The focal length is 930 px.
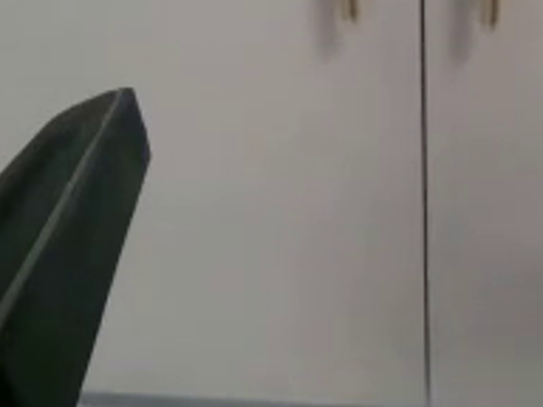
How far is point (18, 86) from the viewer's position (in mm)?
621

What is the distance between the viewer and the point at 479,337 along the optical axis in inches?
28.57

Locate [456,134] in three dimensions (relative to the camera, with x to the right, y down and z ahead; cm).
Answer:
(11.9, -4.4, 57.7)

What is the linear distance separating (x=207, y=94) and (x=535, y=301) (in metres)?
0.291

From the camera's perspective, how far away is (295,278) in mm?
710

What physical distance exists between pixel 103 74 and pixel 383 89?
0.177 metres

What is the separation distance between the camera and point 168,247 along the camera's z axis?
2.330 feet

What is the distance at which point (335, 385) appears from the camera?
80.6 cm

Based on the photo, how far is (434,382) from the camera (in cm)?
78.2

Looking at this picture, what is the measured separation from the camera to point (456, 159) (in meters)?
0.593

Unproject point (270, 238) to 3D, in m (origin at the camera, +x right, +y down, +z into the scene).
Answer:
(0.002, 0.025, 0.683)

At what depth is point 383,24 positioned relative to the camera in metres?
0.528

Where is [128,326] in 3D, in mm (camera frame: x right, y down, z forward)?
(-113, 99, 788)

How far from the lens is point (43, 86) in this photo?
2.021ft

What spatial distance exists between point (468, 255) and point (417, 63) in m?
0.177
